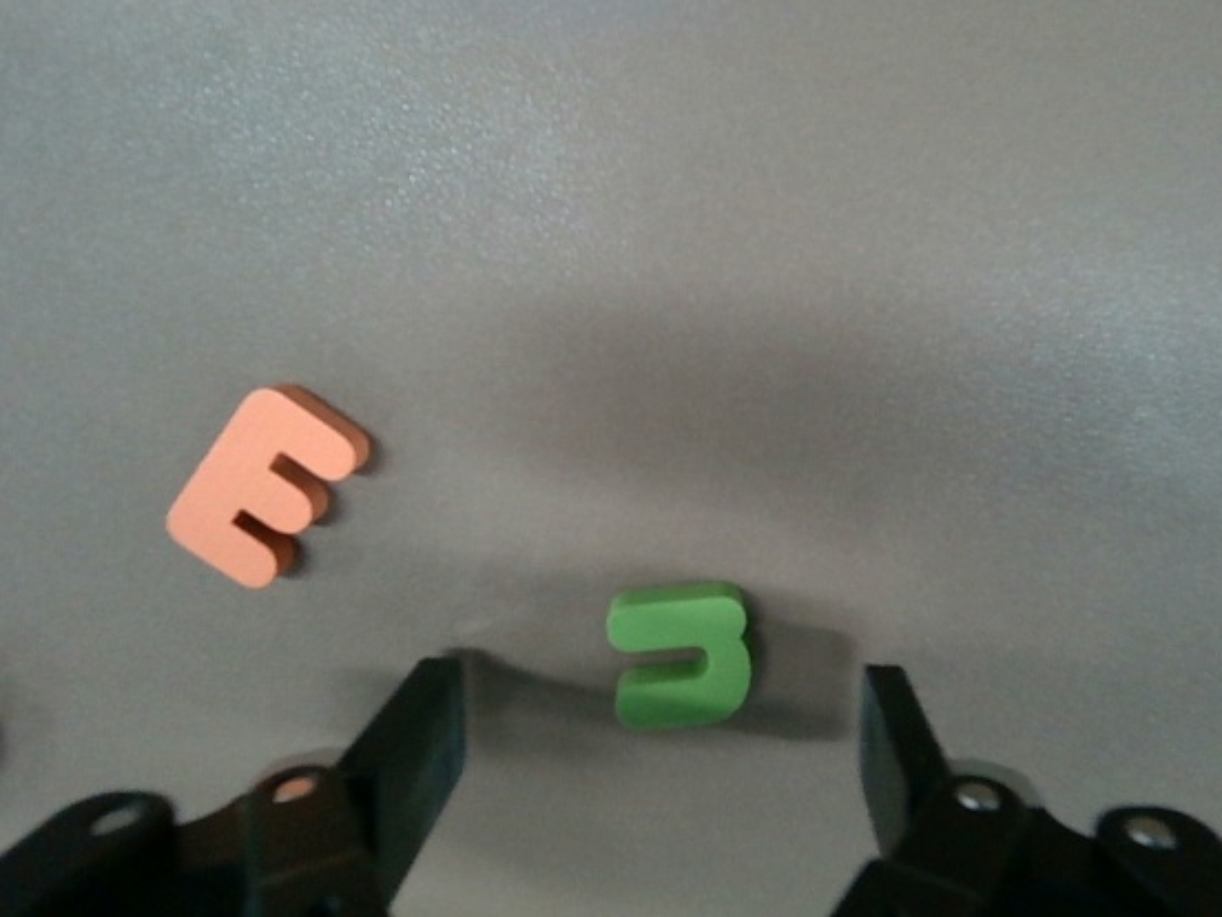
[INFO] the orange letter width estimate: 0.8 inches
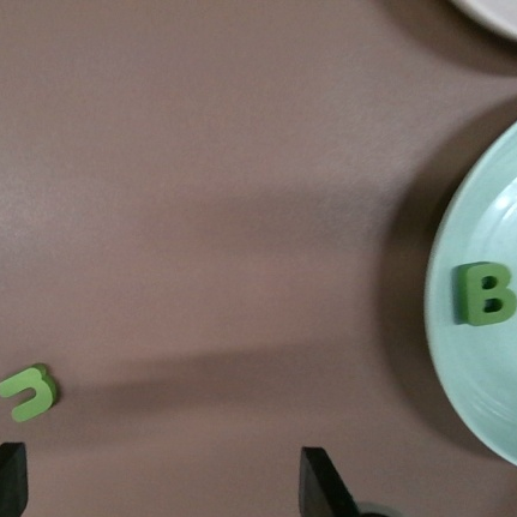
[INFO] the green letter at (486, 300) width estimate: 1.0 inches
